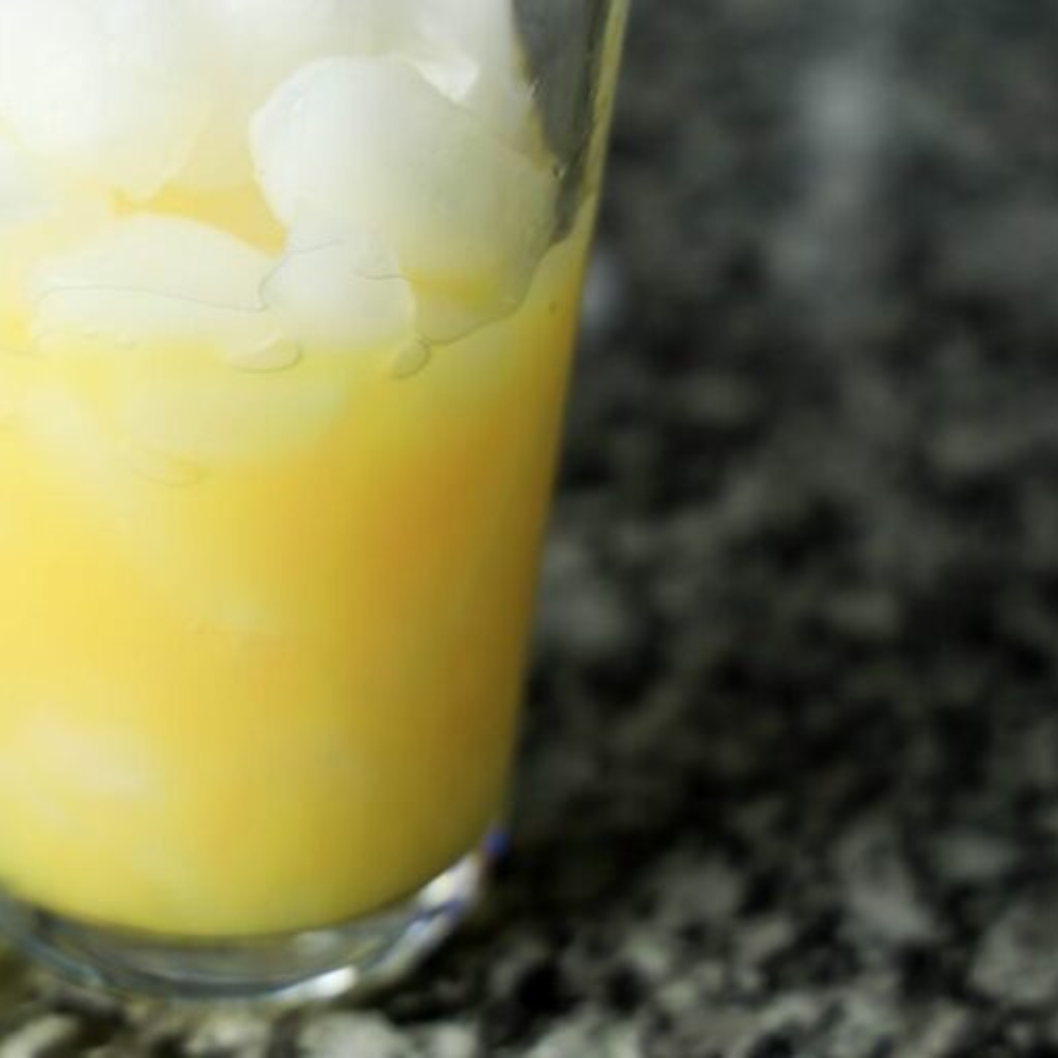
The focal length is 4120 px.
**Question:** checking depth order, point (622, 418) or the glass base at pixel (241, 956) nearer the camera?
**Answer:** the glass base at pixel (241, 956)

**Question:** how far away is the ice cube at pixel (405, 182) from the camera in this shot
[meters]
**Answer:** roughly 0.428 m

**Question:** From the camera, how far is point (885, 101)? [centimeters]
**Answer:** roughly 68.6 cm

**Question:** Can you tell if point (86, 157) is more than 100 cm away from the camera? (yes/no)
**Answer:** no

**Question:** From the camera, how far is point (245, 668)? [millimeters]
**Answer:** roughly 457 mm

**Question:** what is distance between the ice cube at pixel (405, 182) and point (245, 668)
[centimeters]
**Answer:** roughly 6.2 cm

